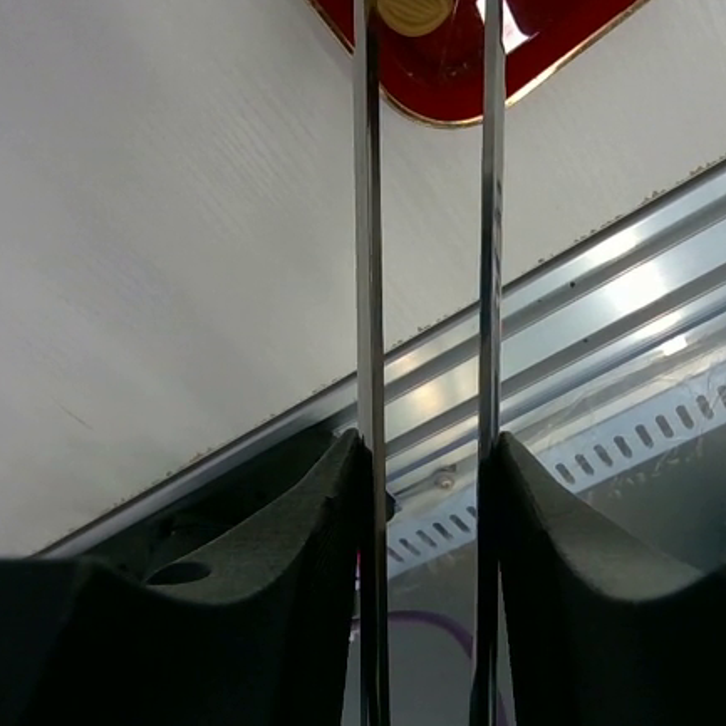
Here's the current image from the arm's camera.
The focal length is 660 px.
Is the red tray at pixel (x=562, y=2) on the left or right of the gripper as seen in the photo?
Answer:
right
what is distance of the red tray to the camera
Answer:
21.7 cm
